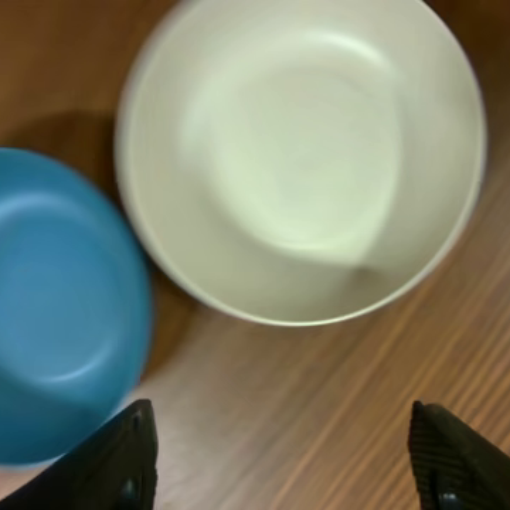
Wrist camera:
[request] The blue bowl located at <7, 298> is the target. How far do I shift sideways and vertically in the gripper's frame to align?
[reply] left: 211mm, down: 97mm
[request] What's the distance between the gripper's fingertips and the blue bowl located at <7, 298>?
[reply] 317mm
